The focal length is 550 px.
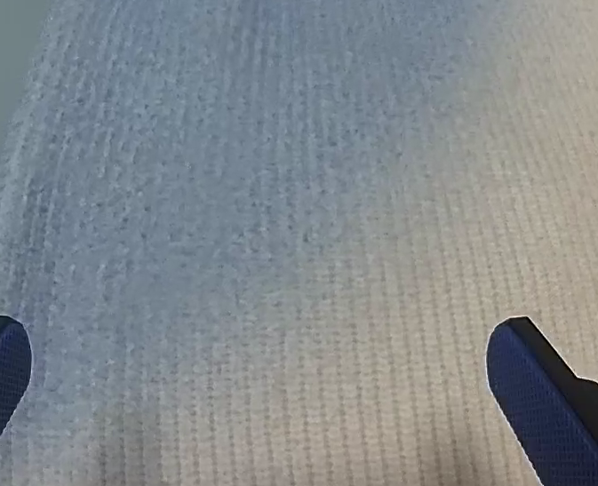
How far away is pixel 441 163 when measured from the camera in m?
0.237

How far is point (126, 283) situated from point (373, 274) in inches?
3.71

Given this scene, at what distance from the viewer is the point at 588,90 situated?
267mm

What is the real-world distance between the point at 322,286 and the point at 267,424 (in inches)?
2.20

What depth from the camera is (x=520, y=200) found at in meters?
0.232

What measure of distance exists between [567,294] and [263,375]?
128 mm

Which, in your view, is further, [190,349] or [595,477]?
[190,349]

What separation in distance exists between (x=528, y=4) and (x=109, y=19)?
0.249 meters

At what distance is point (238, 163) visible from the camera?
229mm

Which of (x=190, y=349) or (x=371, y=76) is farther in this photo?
(x=371, y=76)

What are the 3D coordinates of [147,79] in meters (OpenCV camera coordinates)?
(-0.072, -0.077, 0.245)

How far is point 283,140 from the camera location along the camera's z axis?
237mm

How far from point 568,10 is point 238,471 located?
1.048 ft

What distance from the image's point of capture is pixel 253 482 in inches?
6.81

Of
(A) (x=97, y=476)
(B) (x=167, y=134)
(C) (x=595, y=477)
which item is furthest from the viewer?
(B) (x=167, y=134)

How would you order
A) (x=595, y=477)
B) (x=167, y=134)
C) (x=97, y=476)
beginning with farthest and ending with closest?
(x=167, y=134) → (x=97, y=476) → (x=595, y=477)

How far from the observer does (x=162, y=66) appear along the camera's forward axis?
0.249m

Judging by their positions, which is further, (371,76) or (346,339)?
(371,76)

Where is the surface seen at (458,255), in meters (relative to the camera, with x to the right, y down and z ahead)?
(0.065, 0.006, 0.217)

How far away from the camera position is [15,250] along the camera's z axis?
0.198m

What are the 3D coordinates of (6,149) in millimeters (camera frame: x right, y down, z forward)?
(-131, -38, 219)

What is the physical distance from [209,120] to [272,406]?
0.127 m

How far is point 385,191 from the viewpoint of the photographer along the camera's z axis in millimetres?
229
